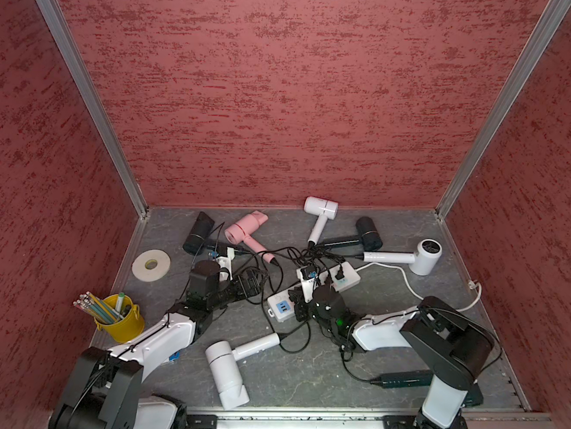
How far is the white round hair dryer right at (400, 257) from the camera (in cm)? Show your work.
Real size ≈ 23.3 cm
Edges: (362, 257), (439, 257)
Size in pixels = 439 − 362 = 77 px
Focal length ≈ 310 px
Distance from the camera = focal length × real size ÷ size in pixels = 310 × 23.3 ÷ 77 = 93.8 cm
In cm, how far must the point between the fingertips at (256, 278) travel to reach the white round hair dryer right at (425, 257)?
53.4
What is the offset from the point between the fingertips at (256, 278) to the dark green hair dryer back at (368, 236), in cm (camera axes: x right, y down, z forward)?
37.3, -11.7, 21.2
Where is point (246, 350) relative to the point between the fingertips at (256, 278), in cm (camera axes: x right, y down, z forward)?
-2.3, 18.9, -3.2
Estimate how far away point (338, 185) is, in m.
1.17
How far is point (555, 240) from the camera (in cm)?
76.6
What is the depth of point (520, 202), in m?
0.88
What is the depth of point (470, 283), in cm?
105.1
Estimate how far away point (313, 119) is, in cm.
96.5
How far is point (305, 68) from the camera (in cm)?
85.0
